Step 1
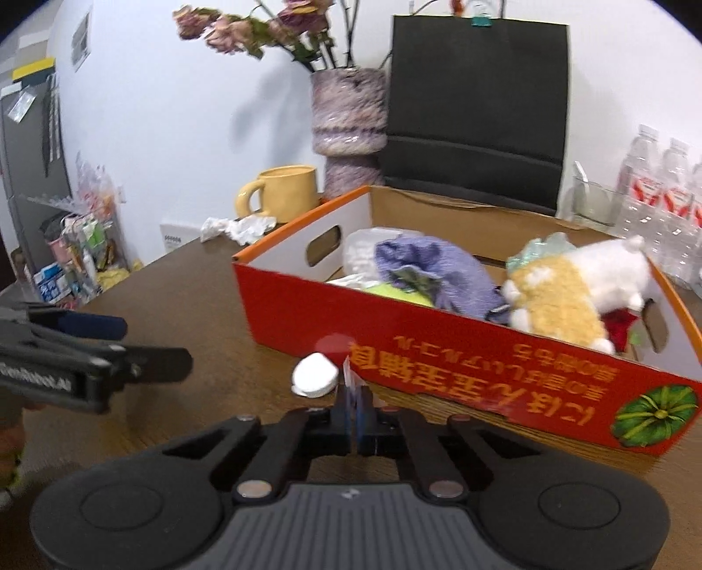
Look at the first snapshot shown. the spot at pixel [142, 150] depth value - 36 inches
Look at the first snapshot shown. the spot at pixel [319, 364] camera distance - 8 inches
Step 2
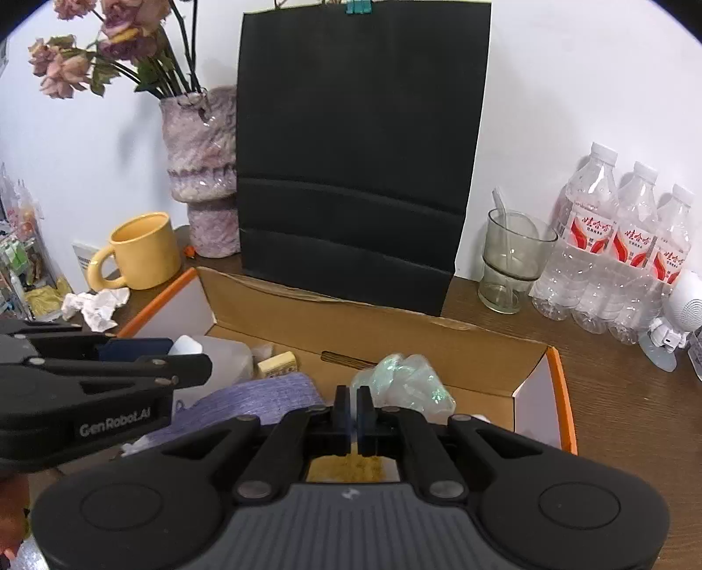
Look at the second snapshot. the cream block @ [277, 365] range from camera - 10 inches
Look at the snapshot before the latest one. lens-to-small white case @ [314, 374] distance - 8 inches
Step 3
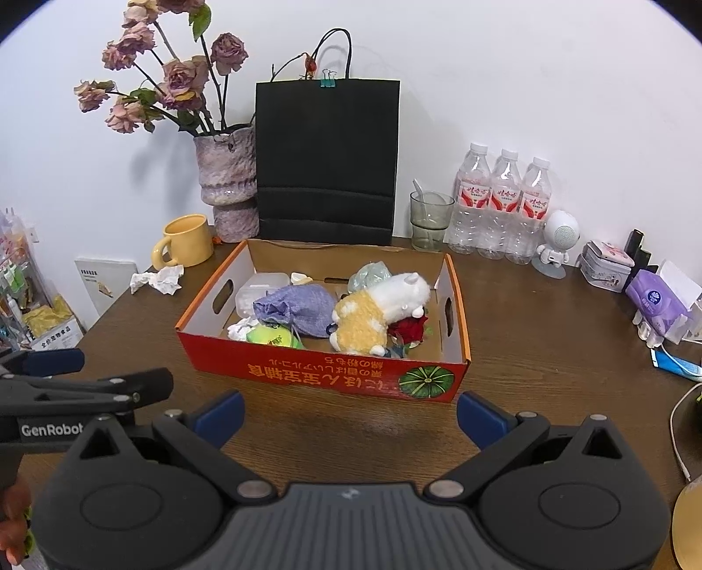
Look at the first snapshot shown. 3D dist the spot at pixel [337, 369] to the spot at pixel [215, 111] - 33 inches
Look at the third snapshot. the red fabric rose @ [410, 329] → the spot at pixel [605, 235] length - 22 inches
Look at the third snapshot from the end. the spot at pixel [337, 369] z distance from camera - 8 inches
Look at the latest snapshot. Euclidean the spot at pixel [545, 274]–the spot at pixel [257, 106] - 25 inches
